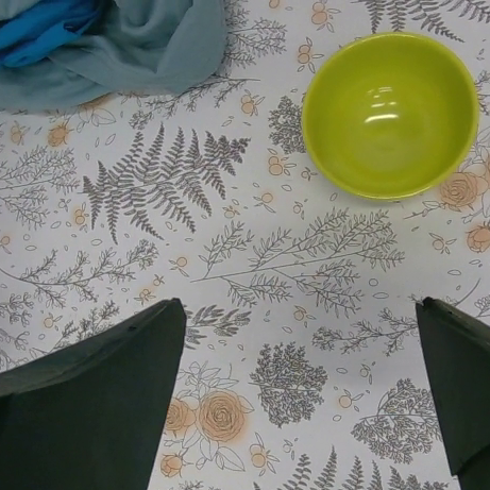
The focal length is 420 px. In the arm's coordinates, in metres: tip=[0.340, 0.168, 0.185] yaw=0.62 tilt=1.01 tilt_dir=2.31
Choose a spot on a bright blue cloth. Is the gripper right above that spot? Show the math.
Bright blue cloth: pixel (20, 41)
Spot straight below the gripper: (345, 310)
Error right in the picture ≈ -0.234 m
Error up in the picture ≈ 0.201 m
Picture right, in the arm's axes = (cos(yaw), sin(yaw)) = (cos(0.62), sin(0.62)) = (0.814, 0.581)
Picture up, in the arm's axes = (-sin(yaw), cos(yaw)) = (-0.581, 0.814)
Move = error right * picture right + error up * picture up = -0.234 * (0.814, 0.581) + 0.201 * (-0.581, 0.814) = (-0.307, 0.028) m
Goal = tip + move = (0.340, 0.168) + (-0.307, 0.028) = (0.033, 0.196) m
Distance to move = sqrt((-0.307)^2 + 0.028^2) = 0.308 m
Lined up (within 0.02 m)? 0.308 >= 0.02, so no
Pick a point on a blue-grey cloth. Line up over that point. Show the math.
Blue-grey cloth: pixel (148, 45)
Spot straight below the gripper: (345, 310)
Error right in the picture ≈ -0.151 m
Error up in the picture ≈ 0.211 m
Picture right, in the arm's axes = (cos(yaw), sin(yaw)) = (cos(0.62), sin(0.62)) = (0.814, 0.581)
Picture up, in the arm's axes = (-sin(yaw), cos(yaw)) = (-0.581, 0.814)
Move = error right * picture right + error up * picture up = -0.151 * (0.814, 0.581) + 0.211 * (-0.581, 0.814) = (-0.246, 0.084) m
Goal = tip + move = (0.340, 0.168) + (-0.246, 0.084) = (0.094, 0.252) m
Distance to move = sqrt((-0.246)^2 + 0.084^2) = 0.260 m
Already lined up (within 0.02 m)? 0.260 >= 0.02, so no
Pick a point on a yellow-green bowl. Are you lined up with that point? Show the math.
Yellow-green bowl: pixel (391, 111)
Spot straight below the gripper: (345, 310)
Error right in the picture ≈ 0.038 m
Error up in the picture ≈ 0.141 m
Picture right, in the arm's axes = (cos(yaw), sin(yaw)) = (cos(0.62), sin(0.62)) = (0.814, 0.581)
Picture up, in the arm's axes = (-sin(yaw), cos(yaw)) = (-0.581, 0.814)
Move = error right * picture right + error up * picture up = 0.038 * (0.814, 0.581) + 0.141 * (-0.581, 0.814) = (-0.051, 0.137) m
Goal = tip + move = (0.340, 0.168) + (-0.051, 0.137) = (0.289, 0.305) m
Distance to move = sqrt((-0.051)^2 + 0.137^2) = 0.146 m
Lined up (within 0.02 m)? 0.146 >= 0.02, so no
